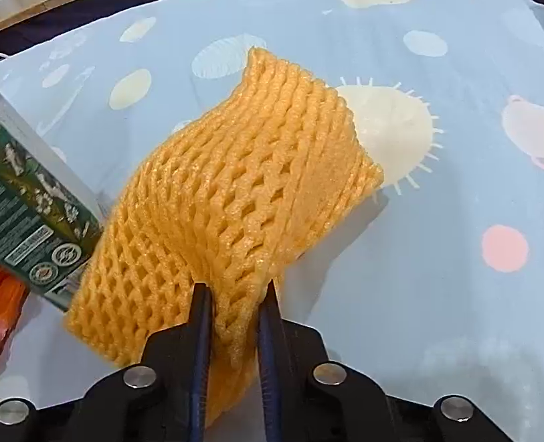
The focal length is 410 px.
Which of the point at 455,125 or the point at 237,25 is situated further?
the point at 237,25

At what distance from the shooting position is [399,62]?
194 millimetres

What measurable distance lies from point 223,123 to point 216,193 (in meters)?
0.027

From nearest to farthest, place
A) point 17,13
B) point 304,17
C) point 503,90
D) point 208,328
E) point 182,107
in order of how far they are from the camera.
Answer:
point 208,328, point 503,90, point 182,107, point 304,17, point 17,13

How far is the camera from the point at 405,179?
158 millimetres

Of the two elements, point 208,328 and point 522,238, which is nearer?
point 208,328

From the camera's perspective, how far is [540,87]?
17.1cm

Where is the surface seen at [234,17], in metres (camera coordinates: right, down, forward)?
(-0.024, -0.143, 0.267)

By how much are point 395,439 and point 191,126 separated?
0.109 meters

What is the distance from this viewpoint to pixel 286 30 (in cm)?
23.9

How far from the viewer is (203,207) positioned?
116 millimetres

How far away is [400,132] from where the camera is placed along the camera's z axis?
0.559 ft

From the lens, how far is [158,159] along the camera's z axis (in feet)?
0.416

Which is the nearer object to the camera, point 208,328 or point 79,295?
point 208,328

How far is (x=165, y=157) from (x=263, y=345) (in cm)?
6.7

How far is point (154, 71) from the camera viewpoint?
0.830ft

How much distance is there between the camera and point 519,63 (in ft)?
0.593

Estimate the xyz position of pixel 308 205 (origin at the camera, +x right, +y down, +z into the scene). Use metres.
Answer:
(0.011, -0.005, 0.126)

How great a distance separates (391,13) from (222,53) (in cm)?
10.9

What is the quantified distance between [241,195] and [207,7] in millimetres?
238

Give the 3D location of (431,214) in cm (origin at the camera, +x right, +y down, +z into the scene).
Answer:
(6.0, -0.2, 14.8)

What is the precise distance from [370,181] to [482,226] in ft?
0.152

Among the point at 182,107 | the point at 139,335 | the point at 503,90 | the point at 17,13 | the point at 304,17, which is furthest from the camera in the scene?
the point at 17,13
